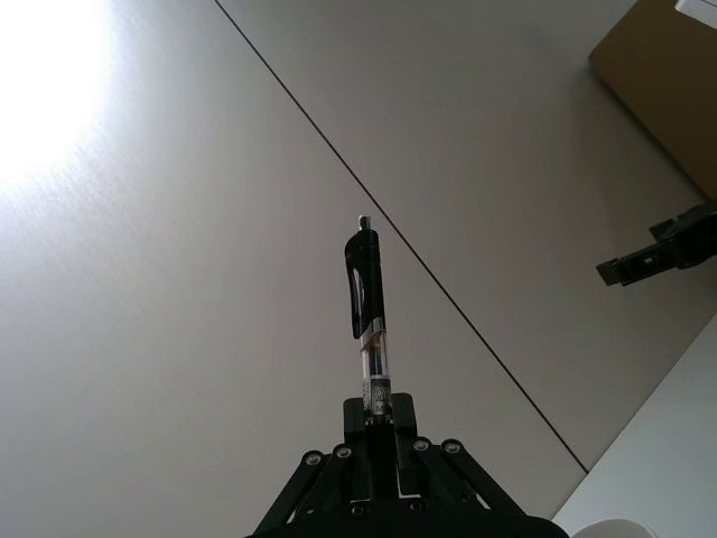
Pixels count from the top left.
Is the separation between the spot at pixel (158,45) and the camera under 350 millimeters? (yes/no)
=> no
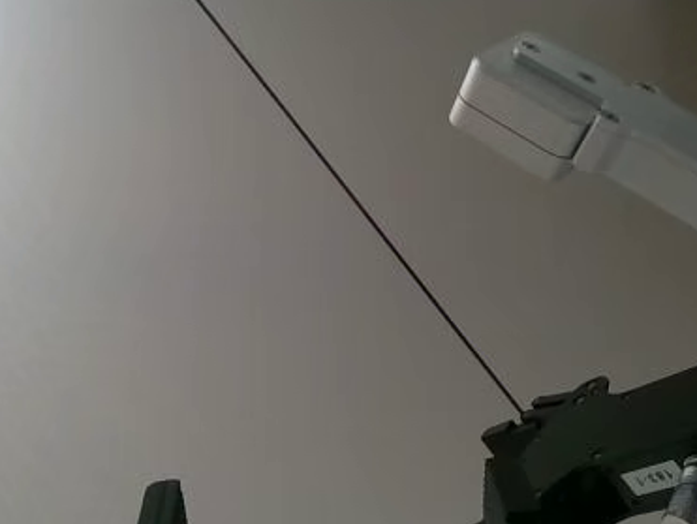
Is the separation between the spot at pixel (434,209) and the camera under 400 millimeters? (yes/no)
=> no
